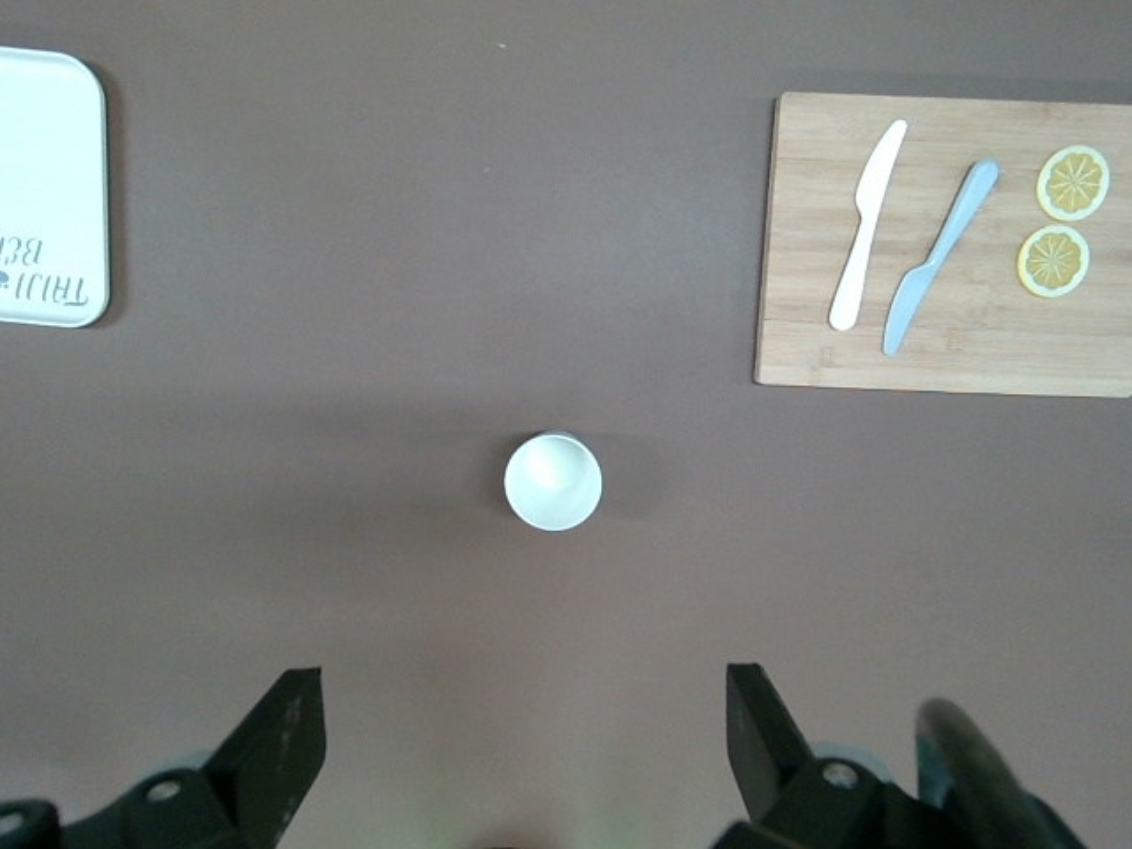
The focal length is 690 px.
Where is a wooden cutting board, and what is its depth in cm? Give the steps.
Pixel: (984, 335)
Edge pixels: (943, 389), (954, 99)
Size in pixels = √((954 − 943)² + (389 − 99)²) = 290 px
Actual size ≈ 24.0 cm
Distance from the camera = focal length × actual size ÷ size in pixels = 690 × 24.0 ÷ 290 = 57.1 cm
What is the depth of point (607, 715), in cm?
65.6
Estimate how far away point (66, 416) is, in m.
0.610
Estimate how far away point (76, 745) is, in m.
0.662
